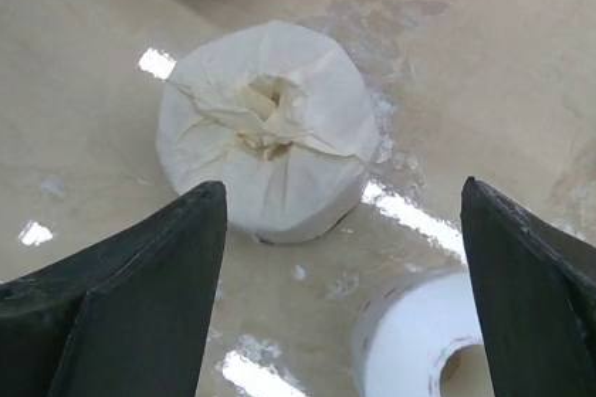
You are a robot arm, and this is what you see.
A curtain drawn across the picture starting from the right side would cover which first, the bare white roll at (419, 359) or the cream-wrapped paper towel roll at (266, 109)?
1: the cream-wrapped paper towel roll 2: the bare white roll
2: the bare white roll
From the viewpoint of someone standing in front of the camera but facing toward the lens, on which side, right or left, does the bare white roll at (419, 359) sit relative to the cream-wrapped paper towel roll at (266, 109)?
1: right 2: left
2: left
